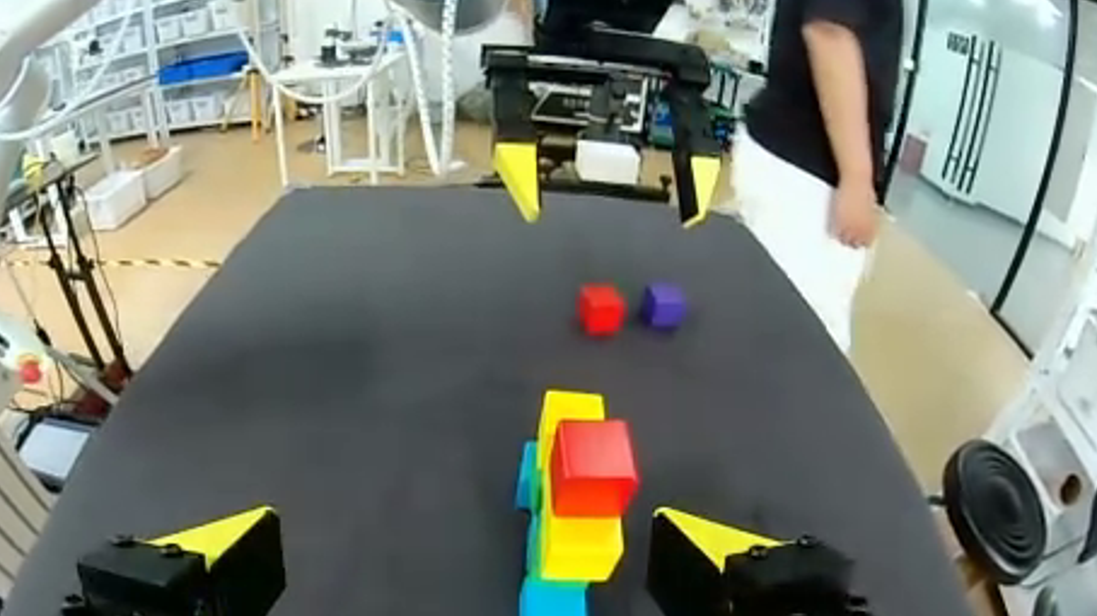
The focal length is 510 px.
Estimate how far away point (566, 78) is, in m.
0.27
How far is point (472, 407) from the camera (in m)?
0.38
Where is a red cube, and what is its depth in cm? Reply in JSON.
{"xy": [595, 481], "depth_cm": 18.6}
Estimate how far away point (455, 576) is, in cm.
26.6
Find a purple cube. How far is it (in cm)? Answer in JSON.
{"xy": [665, 308], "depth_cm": 45.4}
